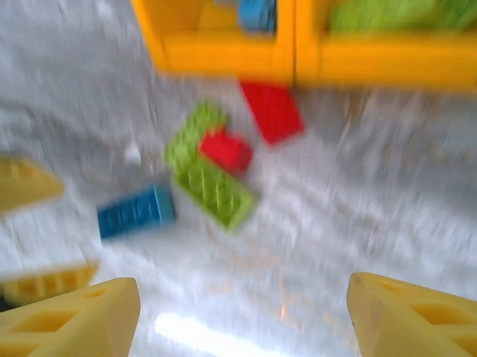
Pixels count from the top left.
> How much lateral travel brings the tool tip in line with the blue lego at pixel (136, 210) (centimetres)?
left: 8.6 centimetres
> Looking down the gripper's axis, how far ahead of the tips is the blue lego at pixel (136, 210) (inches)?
5.4 inches
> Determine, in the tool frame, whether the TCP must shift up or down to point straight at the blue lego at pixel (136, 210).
down
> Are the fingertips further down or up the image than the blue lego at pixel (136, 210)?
down
